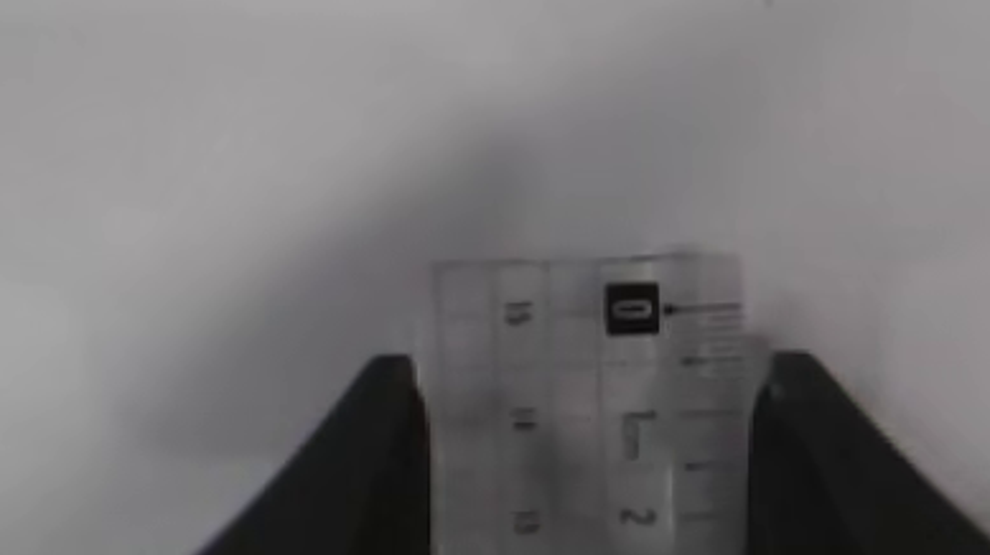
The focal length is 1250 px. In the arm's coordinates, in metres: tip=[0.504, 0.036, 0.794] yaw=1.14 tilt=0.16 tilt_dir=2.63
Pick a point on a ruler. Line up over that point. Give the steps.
Ruler: at (594, 510)
Spot straight below the gripper: (584, 385)
Gap right in the image ≈ 0.000 m
Gap up in the image ≈ -0.013 m
Image right, in the arm's axes = (cos(yaw), sin(yaw)) = (cos(1.14), sin(1.14)) = (0.418, 0.909)
Image up, in the arm's axes = (-sin(yaw), cos(yaw)) = (-0.909, 0.418)
Move = gap right · image right + gap up · image up = 0.000 · (0.418, 0.909) + (-0.013) · (-0.909, 0.418) = (0.012, -0.005) m
Goal = tip + move = (0.504, 0.036) + (0.012, -0.005) = (0.516, 0.031) m
Length of the move = √(0.012² + (-0.005)²) = 0.013 m
Lined up before the move (within 0.02 m)? 0.013 < 0.02, so yes
